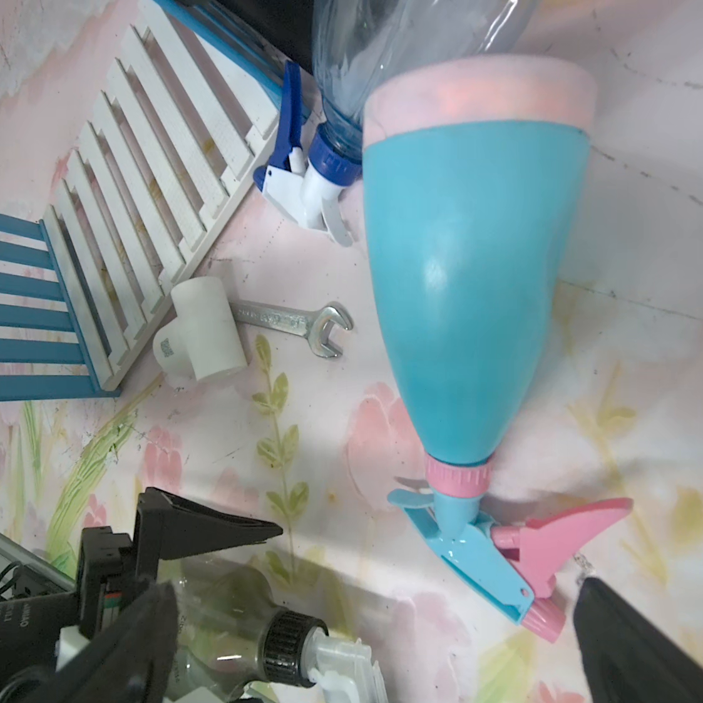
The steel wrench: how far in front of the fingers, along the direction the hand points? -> 183 mm
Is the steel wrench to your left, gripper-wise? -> yes
